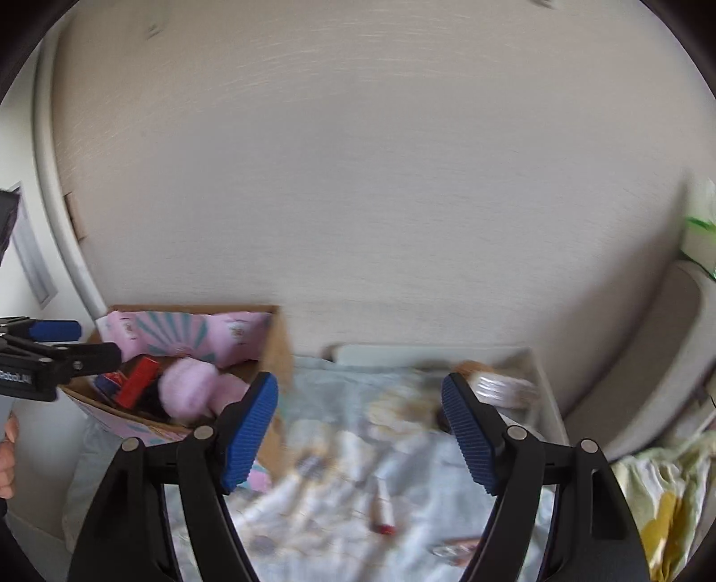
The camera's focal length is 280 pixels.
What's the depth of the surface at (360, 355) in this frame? 32.3 cm.
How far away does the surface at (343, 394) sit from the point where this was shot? 30.0 cm.
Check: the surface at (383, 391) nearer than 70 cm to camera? Yes.
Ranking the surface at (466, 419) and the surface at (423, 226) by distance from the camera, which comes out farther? The surface at (423, 226).
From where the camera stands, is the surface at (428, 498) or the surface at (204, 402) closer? The surface at (428, 498).
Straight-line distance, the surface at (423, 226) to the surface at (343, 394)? 19.8 cm.
